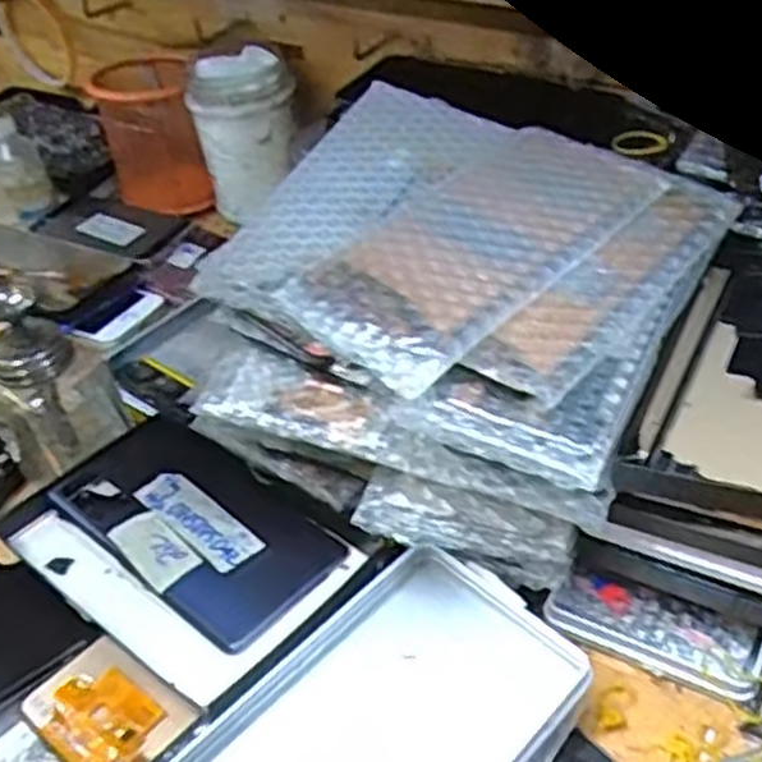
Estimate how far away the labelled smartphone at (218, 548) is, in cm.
44.9
